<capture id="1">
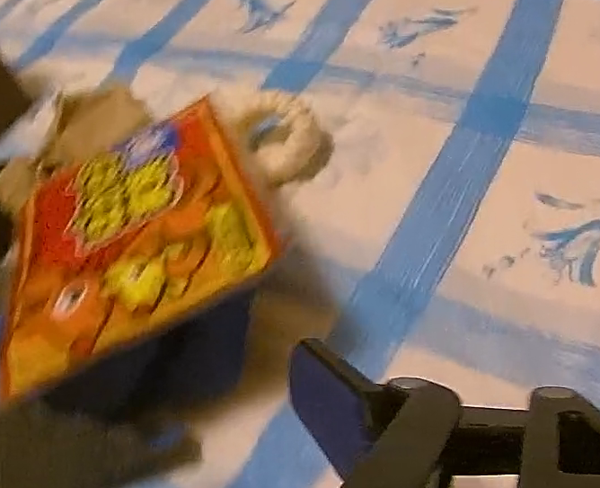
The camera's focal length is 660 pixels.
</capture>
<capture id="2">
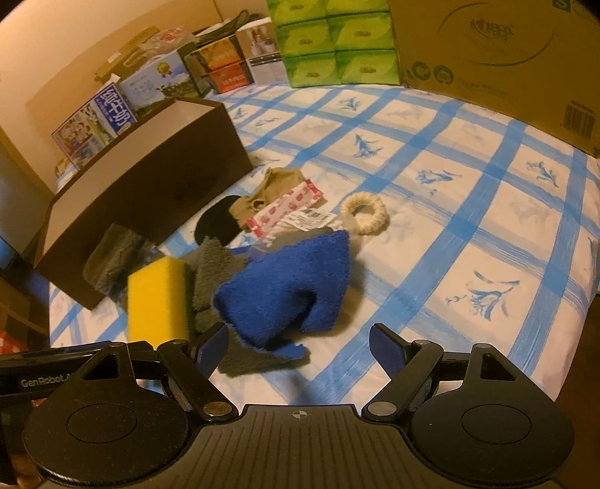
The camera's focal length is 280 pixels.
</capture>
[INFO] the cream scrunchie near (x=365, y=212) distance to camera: 27.9 cm.
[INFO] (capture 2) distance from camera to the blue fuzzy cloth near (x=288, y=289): 20.4 cm.
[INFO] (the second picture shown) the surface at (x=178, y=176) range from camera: 33.5 cm.
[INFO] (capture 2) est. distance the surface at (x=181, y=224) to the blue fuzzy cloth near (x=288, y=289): 24.9 cm.
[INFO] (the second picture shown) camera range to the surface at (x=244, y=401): 21.4 cm.
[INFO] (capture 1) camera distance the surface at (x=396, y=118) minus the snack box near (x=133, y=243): 7.9 cm.
